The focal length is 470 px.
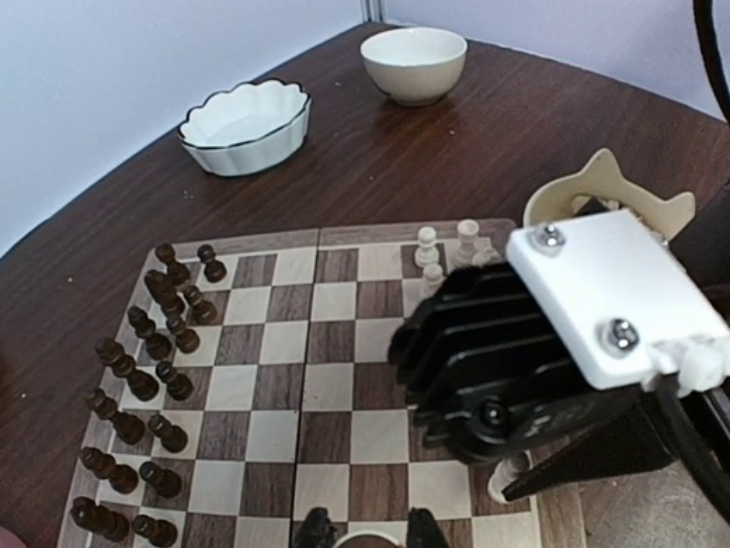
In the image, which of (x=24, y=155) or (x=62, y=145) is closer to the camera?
(x=24, y=155)

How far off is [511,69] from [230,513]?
1.902 feet

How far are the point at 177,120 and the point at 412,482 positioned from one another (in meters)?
0.555

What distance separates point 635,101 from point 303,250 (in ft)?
1.459

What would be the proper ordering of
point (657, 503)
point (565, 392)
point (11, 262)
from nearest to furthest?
point (565, 392)
point (657, 503)
point (11, 262)

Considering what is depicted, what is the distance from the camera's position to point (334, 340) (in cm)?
28.0

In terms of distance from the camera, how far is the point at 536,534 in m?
0.191

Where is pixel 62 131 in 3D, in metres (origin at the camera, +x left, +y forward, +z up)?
(0.355, 0.462, 0.169)

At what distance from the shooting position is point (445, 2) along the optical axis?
682 mm

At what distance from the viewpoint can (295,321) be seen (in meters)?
0.293

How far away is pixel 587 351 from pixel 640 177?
39.9 cm

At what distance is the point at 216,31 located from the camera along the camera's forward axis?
0.568 meters

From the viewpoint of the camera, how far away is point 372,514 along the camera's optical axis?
0.684 feet

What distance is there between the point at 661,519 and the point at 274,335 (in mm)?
255

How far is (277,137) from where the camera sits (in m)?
0.424

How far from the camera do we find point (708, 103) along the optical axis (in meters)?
0.496

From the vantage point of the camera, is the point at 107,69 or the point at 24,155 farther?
the point at 107,69

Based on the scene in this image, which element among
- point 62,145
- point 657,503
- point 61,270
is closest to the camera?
point 657,503

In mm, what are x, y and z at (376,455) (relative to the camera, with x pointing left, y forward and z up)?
(-6, 229, -93)

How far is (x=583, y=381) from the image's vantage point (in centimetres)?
7.7

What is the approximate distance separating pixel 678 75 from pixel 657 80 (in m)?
0.033

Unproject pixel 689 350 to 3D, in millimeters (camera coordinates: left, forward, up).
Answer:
(-60, 72, -14)

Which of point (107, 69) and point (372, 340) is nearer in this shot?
point (372, 340)
